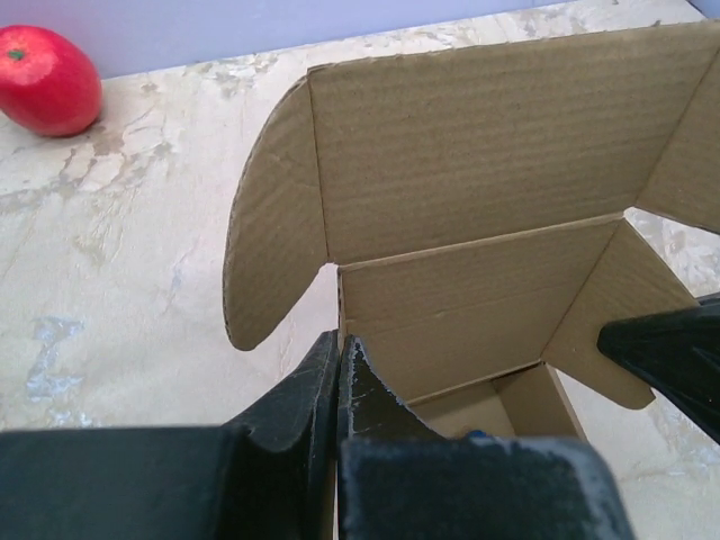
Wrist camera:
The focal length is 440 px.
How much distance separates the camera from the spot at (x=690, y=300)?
Roughly 5.7 inches
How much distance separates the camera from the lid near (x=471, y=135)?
Roughly 4.3 inches
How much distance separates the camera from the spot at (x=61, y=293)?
Roughly 11.8 inches
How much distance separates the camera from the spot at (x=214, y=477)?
Roughly 1.3 inches
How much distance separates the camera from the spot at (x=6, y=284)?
Roughly 11.8 inches
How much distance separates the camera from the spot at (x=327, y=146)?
Roughly 4.1 inches
